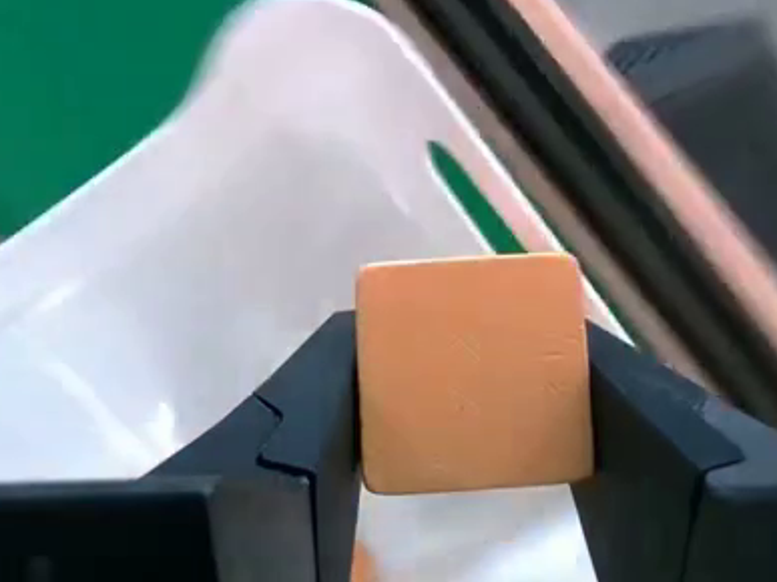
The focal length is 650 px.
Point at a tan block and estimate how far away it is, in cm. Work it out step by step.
Location: (470, 322)
Edges: (466, 260), (479, 488)
Span in pixels = sqrt((479 - 466)^2 + (488 - 260)^2) = 228 px
True span ≈ 3.0 cm
Depth = focal length * true span / span in pixels = 650 * 3.0 / 228 = 8.6 cm
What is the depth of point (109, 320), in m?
0.19
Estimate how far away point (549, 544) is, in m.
0.18
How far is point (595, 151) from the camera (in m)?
0.21
